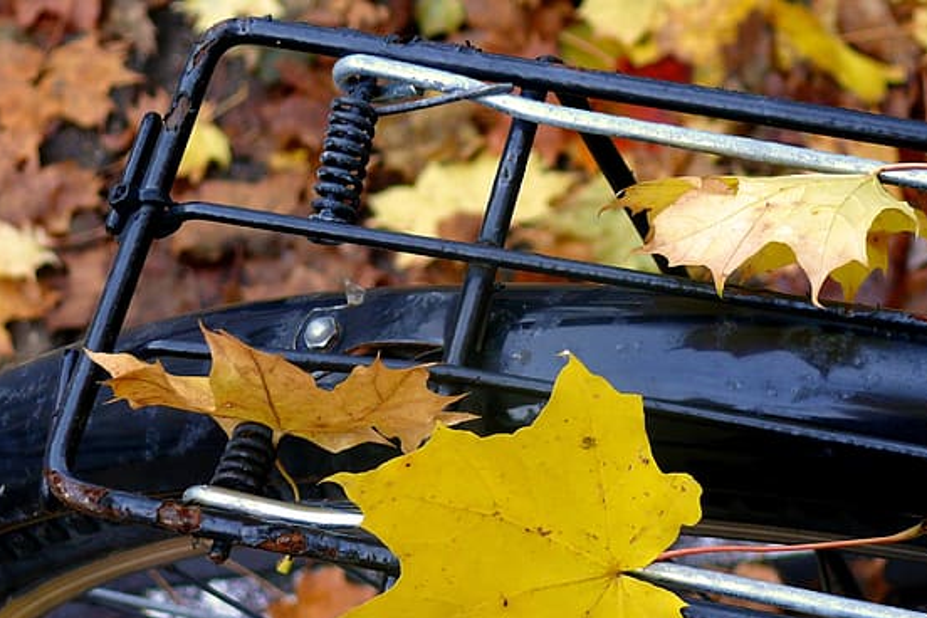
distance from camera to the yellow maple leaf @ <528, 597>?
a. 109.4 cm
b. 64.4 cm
b.
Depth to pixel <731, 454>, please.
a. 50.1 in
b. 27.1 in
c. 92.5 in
b.
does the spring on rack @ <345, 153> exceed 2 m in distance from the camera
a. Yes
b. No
b.
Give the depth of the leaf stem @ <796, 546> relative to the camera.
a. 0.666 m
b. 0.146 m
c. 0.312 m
a.
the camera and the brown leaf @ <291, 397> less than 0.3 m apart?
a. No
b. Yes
a.
